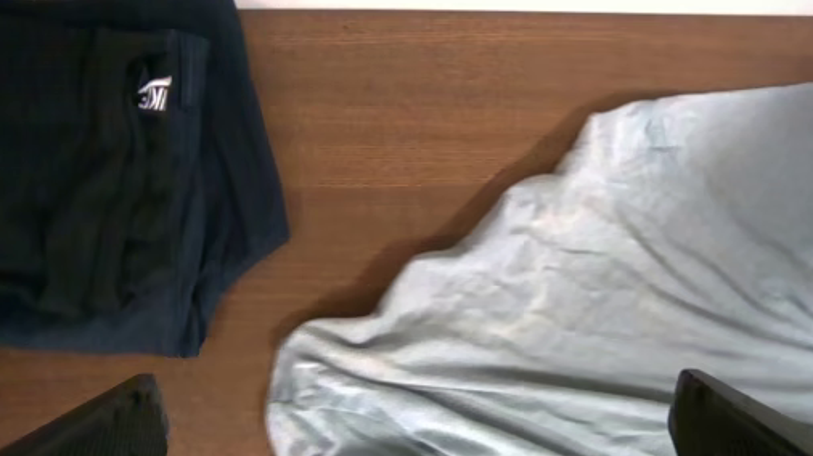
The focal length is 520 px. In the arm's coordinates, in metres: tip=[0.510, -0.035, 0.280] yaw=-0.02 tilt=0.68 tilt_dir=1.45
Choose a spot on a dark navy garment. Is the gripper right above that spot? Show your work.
Dark navy garment: at (225, 225)
Going straight down, the gripper lands at: (387, 350)
Error right in the picture ≈ -0.116 m
Error up in the picture ≈ 0.084 m
Picture right, in the arm's axes = (cos(yaw), sin(yaw)) = (cos(-0.02), sin(-0.02)) = (1.000, -0.020)
Picture up, in the arm's axes = (-sin(yaw), cos(yaw)) = (0.020, 1.000)
Move = error right × picture right + error up × picture up = -0.116 × (1.000, -0.020) + 0.084 × (0.020, 1.000) = (-0.114, 0.086) m
Target = tip + move = (0.510, -0.035) + (-0.114, 0.086) = (0.396, 0.051) m
Distance to move = √((-0.114)² + 0.086²) = 0.143 m
Lined up (within 0.02 m)? 0.143 ≥ 0.02, so no
